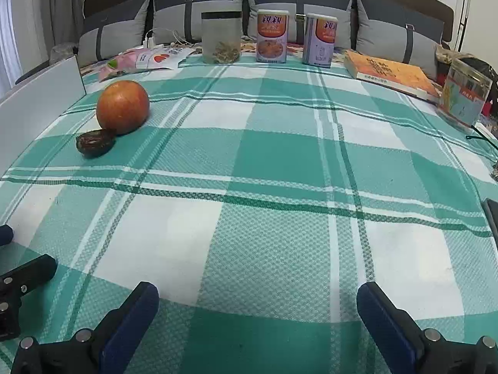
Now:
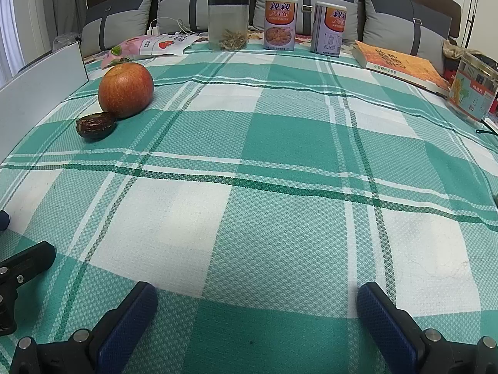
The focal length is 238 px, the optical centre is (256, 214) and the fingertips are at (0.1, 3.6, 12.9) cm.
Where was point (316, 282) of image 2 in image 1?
[300, 291]
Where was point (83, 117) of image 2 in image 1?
[82, 134]
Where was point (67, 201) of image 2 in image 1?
[70, 216]
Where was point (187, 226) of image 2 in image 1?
[182, 241]
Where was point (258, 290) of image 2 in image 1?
[247, 299]
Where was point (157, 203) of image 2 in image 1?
[154, 219]
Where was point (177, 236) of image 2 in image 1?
[173, 250]
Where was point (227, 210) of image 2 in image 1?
[219, 225]
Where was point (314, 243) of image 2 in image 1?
[298, 255]
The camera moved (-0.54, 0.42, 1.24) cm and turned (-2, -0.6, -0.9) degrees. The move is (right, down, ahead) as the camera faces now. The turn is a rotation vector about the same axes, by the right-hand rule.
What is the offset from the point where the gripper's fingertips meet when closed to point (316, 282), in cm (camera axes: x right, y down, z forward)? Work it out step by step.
Same point in image 1: (300, 291)
Lens distortion: small
Without the rotation = (300, 291) rotated by (2, 0.6, 0.9) degrees = (301, 283)
Disparity in x = 301 - 316 = -15 px
Pixels from centre = 301 - 256 = 45 px
Depth = (focal length * move right - pixels from centre * move ahead) / disparity = (238 * (-0.54) - 45 * 1.24) / (-15) = (-128.52 - 55.8) / (-15) = -184.32 / (-15) = 12.3 cm
Right of the camera ~ 3.3 cm
Down from the camera ~ 3.7 cm
Offset = (right, down, depth) - fingertips = (3.3, 3.7, 12.3) - (0.1, 3.6, 12.9) = (3.2, 0.1, -0.6) cm
Between the fingers? maybe
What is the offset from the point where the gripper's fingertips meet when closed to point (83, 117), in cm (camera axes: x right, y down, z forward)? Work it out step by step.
Same point in image 1: (82, 134)
Lens distortion: too large to triangulate
Estimated depth ~ 18.4 cm
Right of the camera ~ -18.1 cm
Down from the camera ~ -10.2 cm
Offset = (right, down, depth) - fingertips = (-18.1, -10.2, 18.4) - (0.1, 3.6, 12.9) = (-18.2, -13.8, 5.5) cm
Between the fingers? no
